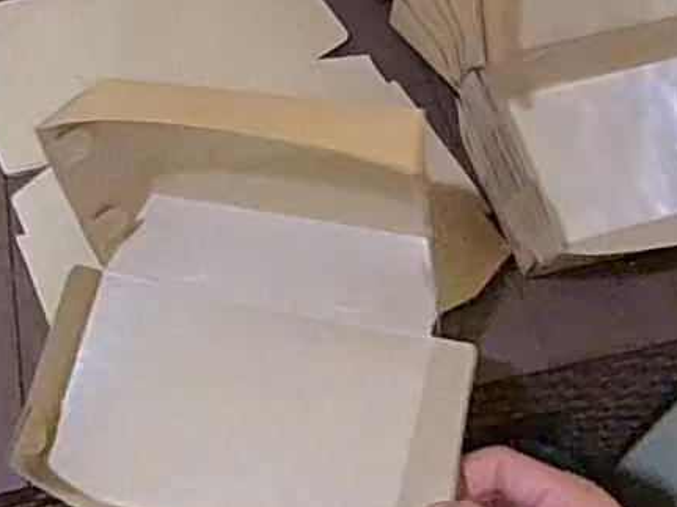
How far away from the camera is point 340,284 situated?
1.505 feet

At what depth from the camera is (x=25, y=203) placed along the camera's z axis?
51.4 centimetres

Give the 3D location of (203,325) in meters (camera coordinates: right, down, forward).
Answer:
(-0.071, 0.037, 0.465)

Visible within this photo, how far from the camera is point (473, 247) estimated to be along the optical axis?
515 millimetres

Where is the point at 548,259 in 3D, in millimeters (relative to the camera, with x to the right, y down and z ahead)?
(108, 1, 473)

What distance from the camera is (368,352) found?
444 mm

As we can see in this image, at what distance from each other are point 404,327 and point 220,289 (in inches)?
3.91

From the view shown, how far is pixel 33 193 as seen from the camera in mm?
516

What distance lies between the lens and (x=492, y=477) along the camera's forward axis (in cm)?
40.1

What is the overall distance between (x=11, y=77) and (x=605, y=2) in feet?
1.202

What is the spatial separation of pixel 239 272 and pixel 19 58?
229 millimetres

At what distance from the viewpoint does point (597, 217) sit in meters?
0.511

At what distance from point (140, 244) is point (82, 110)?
101 millimetres

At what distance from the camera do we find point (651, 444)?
2.490 ft

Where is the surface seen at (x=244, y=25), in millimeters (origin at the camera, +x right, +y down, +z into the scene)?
(-65, -157, 589)

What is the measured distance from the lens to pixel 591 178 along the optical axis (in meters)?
0.517
